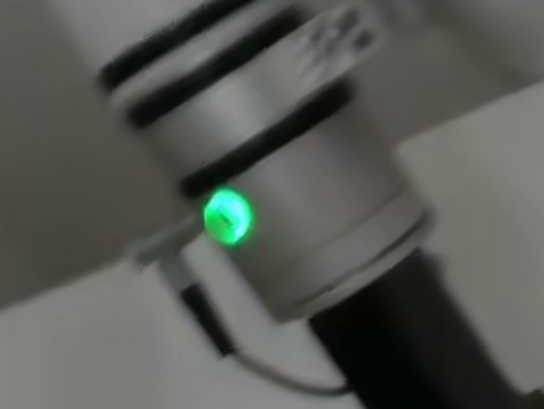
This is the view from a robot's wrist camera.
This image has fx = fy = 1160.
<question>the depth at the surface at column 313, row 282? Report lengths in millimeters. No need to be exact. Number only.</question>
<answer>331</answer>
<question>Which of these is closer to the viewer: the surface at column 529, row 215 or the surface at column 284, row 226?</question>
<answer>surface at column 284, row 226</answer>
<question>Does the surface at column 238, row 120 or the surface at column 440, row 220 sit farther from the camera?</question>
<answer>surface at column 440, row 220</answer>
